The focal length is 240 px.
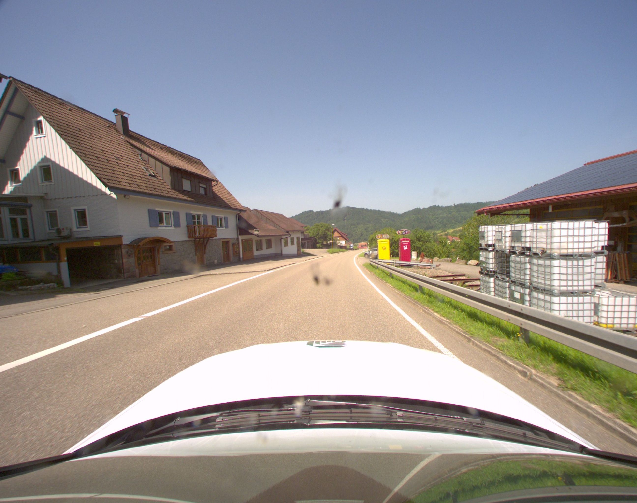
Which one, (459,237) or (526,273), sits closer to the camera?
(526,273)

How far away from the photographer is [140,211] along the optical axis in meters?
16.0

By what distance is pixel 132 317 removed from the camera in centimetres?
565

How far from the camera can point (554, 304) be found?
24.7ft

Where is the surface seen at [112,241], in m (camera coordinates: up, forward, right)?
(0.51, 14.11, -12.47)

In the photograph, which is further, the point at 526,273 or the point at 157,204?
the point at 157,204

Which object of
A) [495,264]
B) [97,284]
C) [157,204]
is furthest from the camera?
[157,204]

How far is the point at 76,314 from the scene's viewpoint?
20.3ft

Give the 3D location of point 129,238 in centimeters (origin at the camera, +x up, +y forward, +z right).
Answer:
(71, 1520, -1233)

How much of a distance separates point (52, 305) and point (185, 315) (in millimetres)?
5276

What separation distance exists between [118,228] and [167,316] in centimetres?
1283

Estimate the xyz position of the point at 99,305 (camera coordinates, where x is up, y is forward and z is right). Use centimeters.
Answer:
(-167, 725, -681)

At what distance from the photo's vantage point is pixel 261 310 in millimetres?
6262

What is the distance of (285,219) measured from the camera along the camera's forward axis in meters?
49.4

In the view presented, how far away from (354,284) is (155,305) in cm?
721

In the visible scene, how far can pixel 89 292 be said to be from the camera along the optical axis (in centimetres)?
1073

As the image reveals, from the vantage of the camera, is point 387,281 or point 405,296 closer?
point 405,296

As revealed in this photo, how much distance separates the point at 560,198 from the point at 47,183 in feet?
107

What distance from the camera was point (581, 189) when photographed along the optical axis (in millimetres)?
14584

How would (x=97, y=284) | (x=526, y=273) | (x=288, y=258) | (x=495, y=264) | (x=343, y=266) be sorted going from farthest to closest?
(x=288, y=258), (x=343, y=266), (x=97, y=284), (x=495, y=264), (x=526, y=273)

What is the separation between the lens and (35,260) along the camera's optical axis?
12130 mm

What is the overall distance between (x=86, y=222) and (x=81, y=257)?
4.18m

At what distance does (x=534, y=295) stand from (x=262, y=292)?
9.57 m
